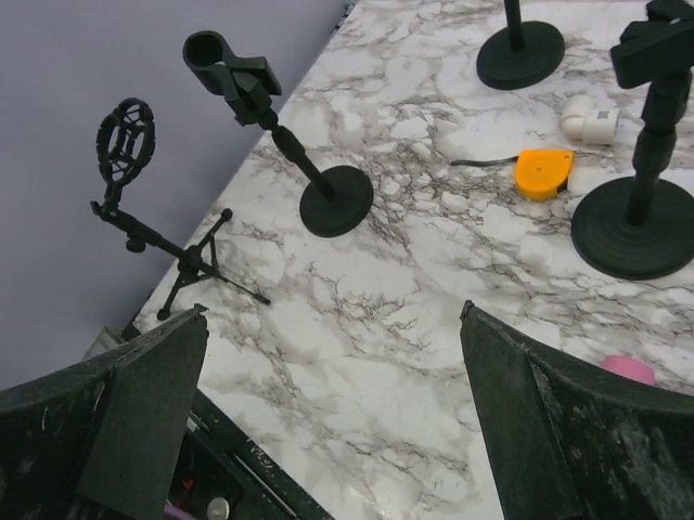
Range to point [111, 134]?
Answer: I'd estimate 49.9 cm.
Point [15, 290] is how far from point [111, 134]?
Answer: I'd say 27.0 cm.
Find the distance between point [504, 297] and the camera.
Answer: Somewhere near 44.2 cm.
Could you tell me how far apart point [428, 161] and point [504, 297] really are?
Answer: 21.2 cm or so.
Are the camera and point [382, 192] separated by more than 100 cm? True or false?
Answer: False
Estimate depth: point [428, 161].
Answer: Roughly 55.8 cm.
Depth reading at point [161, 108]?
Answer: About 63.8 cm.
